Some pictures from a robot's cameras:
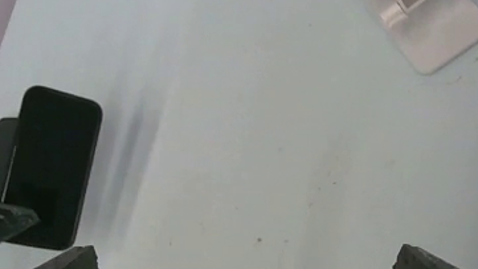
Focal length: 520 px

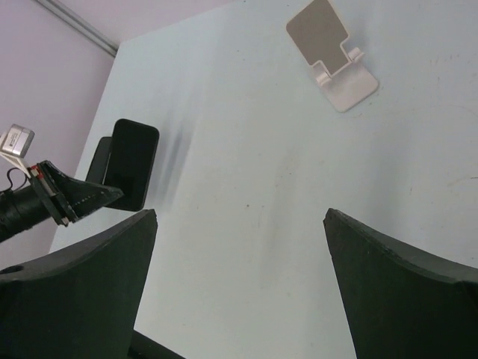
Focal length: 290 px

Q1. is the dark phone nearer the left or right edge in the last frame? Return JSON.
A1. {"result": "left"}

